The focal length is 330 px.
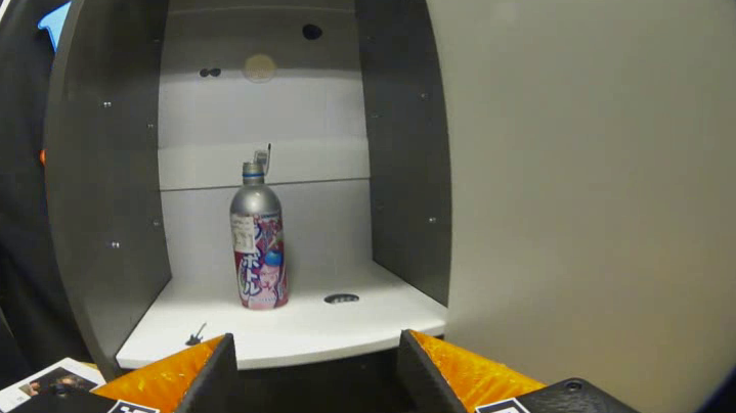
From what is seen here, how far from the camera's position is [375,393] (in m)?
0.427

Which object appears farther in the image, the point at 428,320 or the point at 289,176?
the point at 289,176

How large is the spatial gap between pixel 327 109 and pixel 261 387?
0.533 m

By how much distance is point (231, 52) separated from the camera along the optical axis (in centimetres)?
46.2

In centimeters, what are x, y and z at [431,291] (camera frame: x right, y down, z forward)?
(7.8, 11.6, 37.9)

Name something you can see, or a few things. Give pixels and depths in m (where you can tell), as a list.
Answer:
- white shelf [285,330]: 0.306 m
- grey cabinet [107,159]: 0.254 m
- book [45,383]
- silver bottle [259,241]: 0.353 m
- small dark disc [341,297]: 0.397 m
- cabinet door [591,149]: 0.160 m

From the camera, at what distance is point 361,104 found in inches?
21.31

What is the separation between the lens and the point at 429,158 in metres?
0.360

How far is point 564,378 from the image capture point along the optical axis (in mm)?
170

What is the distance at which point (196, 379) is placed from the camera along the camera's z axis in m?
0.093

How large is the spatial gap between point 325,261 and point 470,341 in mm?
311

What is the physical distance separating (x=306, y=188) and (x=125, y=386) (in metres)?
0.454

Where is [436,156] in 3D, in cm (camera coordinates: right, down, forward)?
(7.5, -5.9, 34.4)

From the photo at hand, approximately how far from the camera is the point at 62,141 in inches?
6.58

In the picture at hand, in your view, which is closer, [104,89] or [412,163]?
[104,89]

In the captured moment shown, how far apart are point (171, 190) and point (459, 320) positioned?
448mm

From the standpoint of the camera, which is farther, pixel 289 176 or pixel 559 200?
pixel 289 176

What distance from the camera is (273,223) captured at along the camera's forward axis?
36.2 cm
